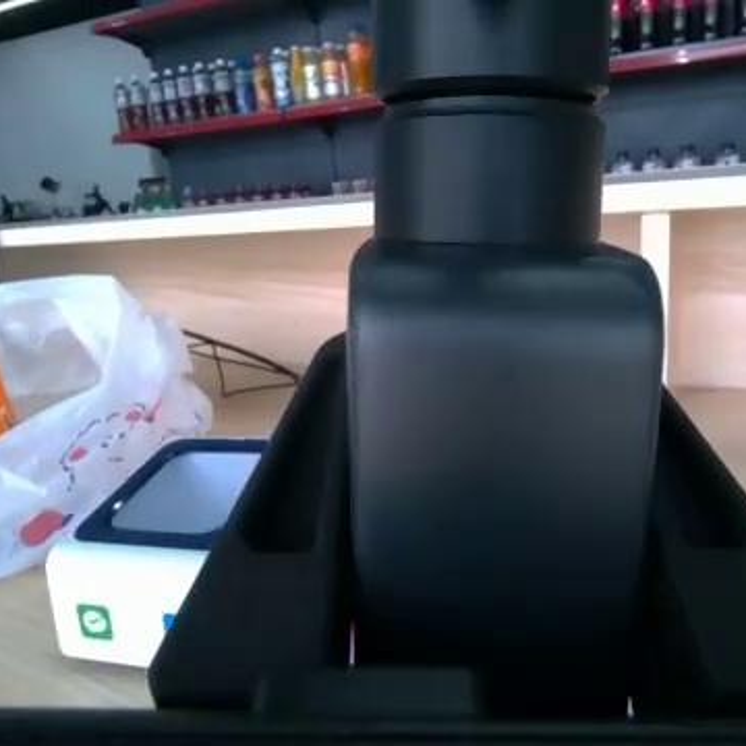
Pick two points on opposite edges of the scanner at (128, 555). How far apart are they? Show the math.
Actual span ≈ 11.9 cm
Opposite edges: (75, 657), (189, 439)
Span in the image = √((189 - 75)² + (657 - 439)²) = 246 px
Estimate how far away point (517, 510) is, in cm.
7.6
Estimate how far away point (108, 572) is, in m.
0.288
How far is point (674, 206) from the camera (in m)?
0.429
